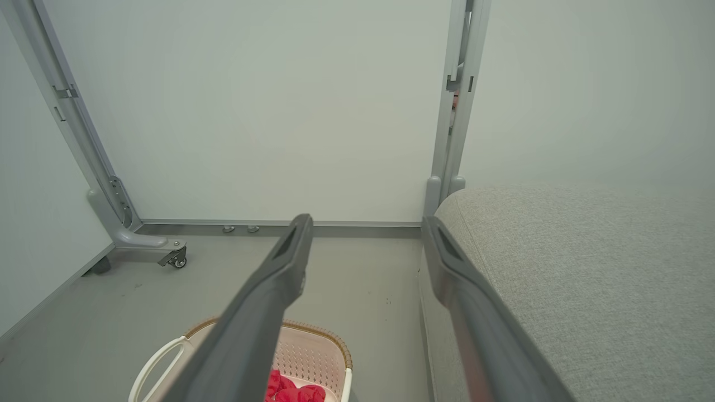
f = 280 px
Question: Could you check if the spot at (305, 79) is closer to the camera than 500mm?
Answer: no

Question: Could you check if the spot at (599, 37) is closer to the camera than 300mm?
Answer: no

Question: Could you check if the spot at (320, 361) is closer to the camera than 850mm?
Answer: yes

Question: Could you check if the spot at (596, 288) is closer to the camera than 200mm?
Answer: no

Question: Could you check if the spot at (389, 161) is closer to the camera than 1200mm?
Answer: yes

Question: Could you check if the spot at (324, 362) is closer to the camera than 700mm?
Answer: yes

